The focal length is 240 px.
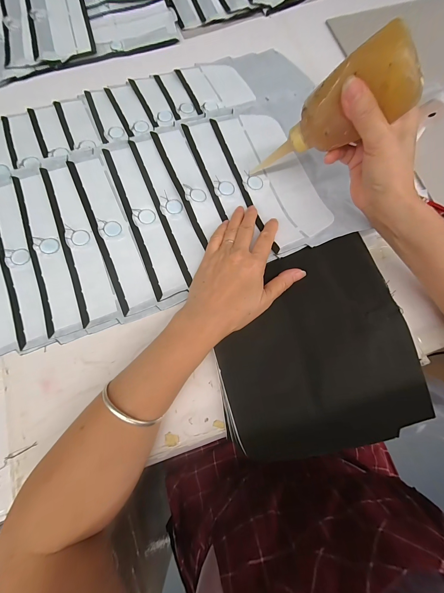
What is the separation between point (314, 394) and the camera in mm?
257

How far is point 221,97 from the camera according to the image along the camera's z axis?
0.38 m

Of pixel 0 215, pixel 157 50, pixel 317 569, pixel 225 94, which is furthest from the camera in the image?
pixel 157 50

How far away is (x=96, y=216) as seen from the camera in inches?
12.47

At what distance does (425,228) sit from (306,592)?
0.34 meters

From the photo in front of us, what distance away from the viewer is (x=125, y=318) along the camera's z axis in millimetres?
286

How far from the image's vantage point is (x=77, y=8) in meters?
0.45

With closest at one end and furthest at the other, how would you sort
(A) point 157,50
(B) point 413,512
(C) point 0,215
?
(B) point 413,512 → (C) point 0,215 → (A) point 157,50

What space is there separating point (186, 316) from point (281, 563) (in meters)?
0.23

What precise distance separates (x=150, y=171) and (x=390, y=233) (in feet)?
1.03

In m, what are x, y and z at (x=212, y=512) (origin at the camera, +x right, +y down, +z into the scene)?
(-0.014, 0.327, 0.366)

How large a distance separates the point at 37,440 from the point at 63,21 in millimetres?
681

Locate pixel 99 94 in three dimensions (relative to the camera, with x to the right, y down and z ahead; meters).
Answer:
(-0.198, -0.325, 0.388)

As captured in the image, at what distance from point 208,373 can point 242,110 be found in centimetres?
38.2

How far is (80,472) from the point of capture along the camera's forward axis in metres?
0.19

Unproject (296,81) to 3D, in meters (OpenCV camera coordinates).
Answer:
(0.120, -0.346, 0.387)

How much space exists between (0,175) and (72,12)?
0.37 m

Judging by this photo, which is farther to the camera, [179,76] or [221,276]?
[179,76]

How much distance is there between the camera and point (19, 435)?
253 mm

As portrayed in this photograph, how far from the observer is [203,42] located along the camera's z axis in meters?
0.44

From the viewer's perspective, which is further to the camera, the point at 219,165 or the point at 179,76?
the point at 179,76

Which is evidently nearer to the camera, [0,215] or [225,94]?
[0,215]

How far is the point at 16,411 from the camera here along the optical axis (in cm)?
26.2
